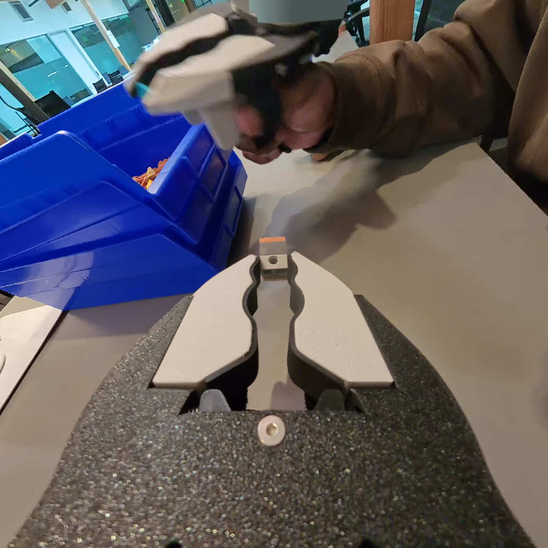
Between the blue bin at column 104, row 207 and the brown sleeve at column 415, row 98, how far is it, in mm?
325
How far away from the viewer does the grey table at column 415, row 267 sit, in mm?
209
Depth reading at the brown sleeve at column 415, row 98, in mm?
251
How far is the white sheet at column 23, row 335 from the grey table at column 415, row 267, in mm?
513
What's the distance to the point at column 124, row 491 from the camera position, in mm?
41
